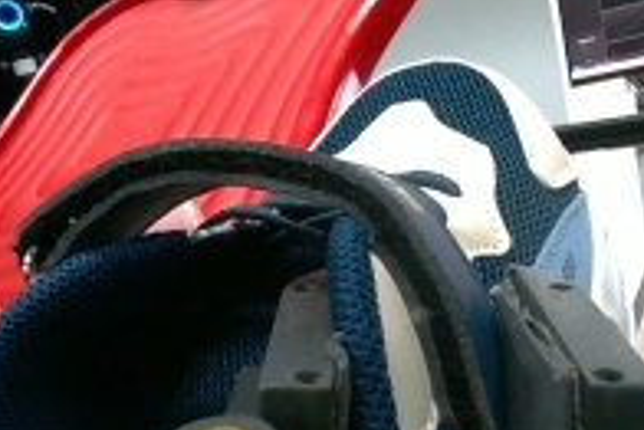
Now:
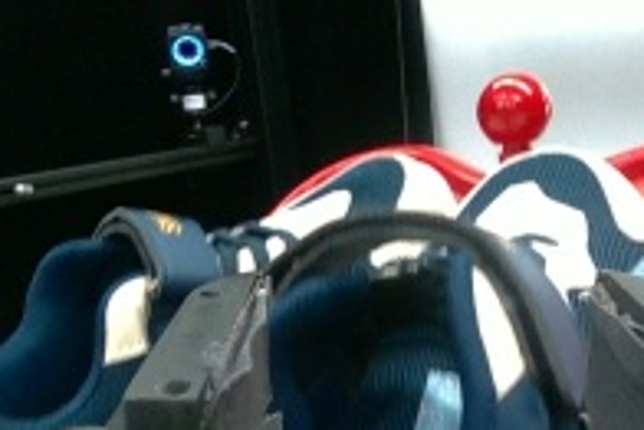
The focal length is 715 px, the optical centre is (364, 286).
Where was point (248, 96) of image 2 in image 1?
hidden
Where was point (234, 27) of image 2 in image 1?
out of view
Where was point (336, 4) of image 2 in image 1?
out of view
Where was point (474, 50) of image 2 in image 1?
out of view
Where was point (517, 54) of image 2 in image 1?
out of view
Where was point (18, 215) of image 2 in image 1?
out of view
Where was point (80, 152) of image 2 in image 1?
out of view
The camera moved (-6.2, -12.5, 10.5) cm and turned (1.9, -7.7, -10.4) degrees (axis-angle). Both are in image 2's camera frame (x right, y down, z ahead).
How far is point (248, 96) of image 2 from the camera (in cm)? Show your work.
Same point in image 1: hidden, so can't triangulate
Estimated depth ≈ 144.1 cm
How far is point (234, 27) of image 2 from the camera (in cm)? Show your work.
Same point in image 1: out of view, so can't triangulate
Estimated depth ≈ 141.2 cm
